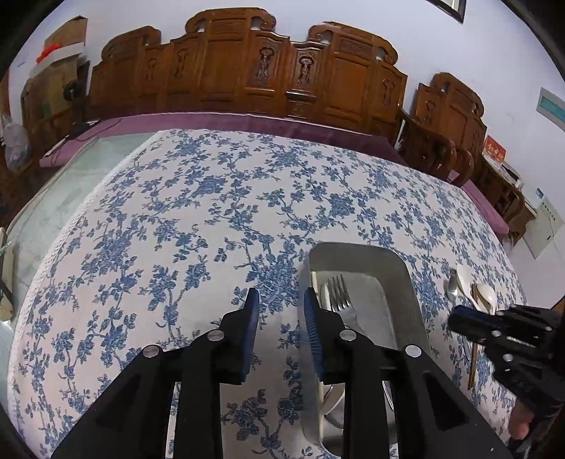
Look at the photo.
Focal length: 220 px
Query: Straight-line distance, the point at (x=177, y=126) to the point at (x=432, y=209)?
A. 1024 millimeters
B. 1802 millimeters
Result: A
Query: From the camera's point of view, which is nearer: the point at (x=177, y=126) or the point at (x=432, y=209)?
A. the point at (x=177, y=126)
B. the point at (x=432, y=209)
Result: B
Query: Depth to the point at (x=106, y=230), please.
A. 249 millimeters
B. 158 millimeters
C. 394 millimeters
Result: A
